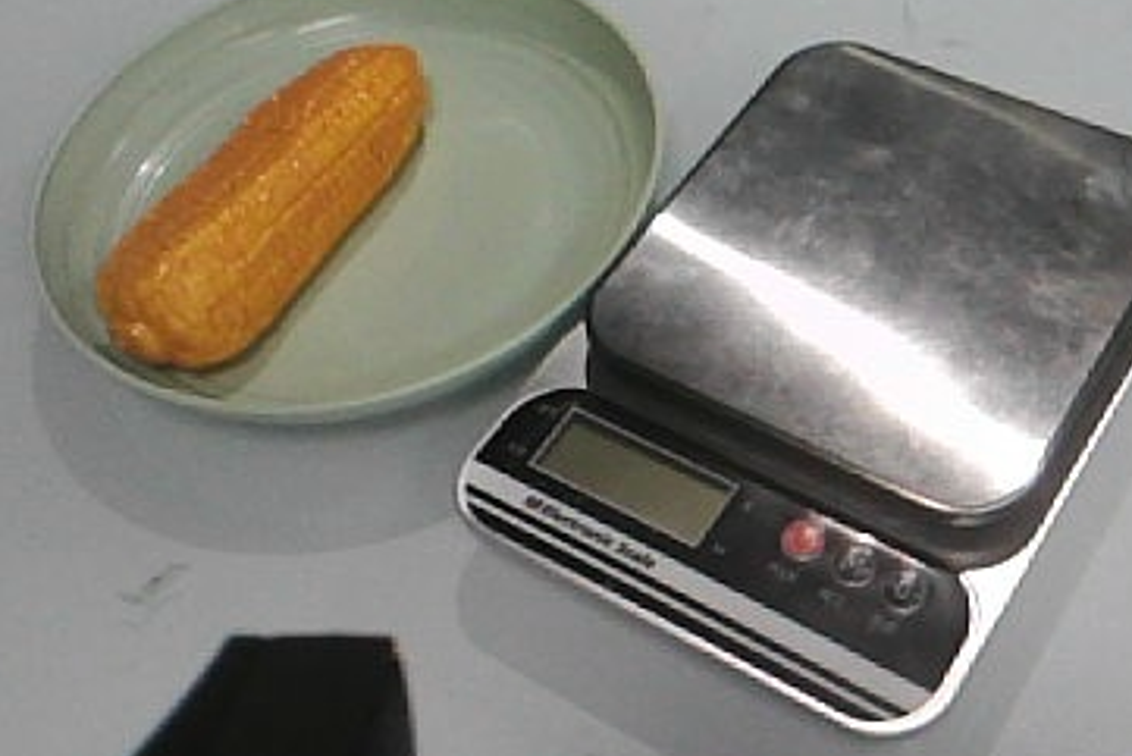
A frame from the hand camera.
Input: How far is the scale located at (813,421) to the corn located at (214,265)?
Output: 18.2 cm
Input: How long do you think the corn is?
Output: 13.1 cm
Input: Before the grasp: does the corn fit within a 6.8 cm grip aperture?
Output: Yep
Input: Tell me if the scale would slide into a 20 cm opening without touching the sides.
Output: Yep
